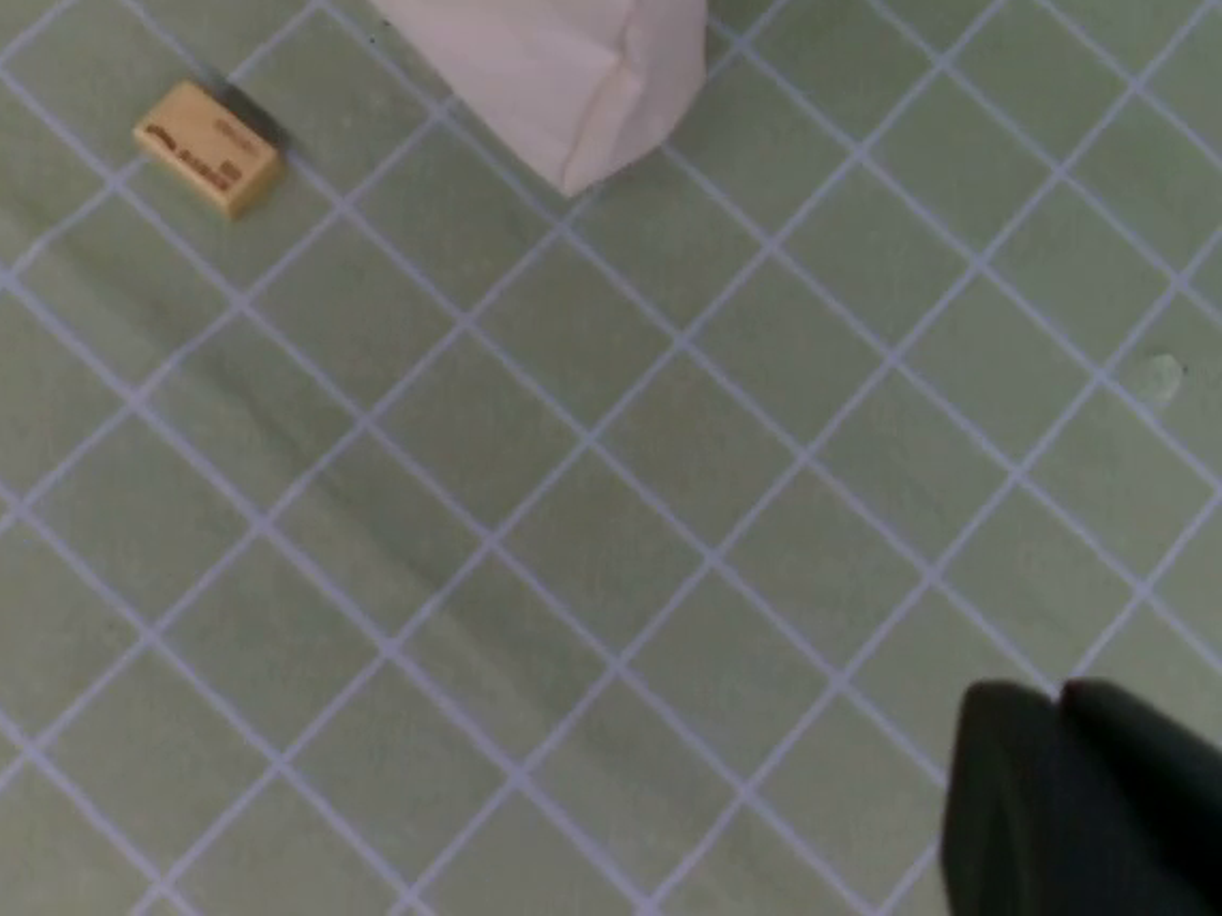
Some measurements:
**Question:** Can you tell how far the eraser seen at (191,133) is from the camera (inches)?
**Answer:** Estimated at 14 inches.

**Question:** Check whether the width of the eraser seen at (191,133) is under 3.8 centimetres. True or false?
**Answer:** true

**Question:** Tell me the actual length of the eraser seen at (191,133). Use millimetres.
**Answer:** I'd guess 37 millimetres.

